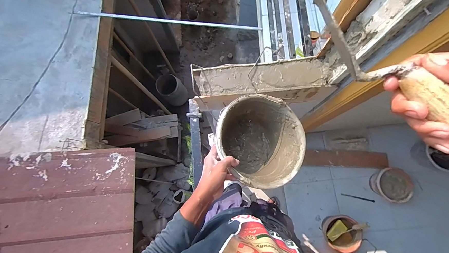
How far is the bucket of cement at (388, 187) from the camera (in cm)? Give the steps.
Edges: (369, 184), (414, 184)
Physical span: about 34.4 cm
Span in the image = 414 - 369 = 45 px
Focal length: about 190 px
Distance = focal length * physical span / span in the image = 190 * 34.4 / 45 = 145.2 cm
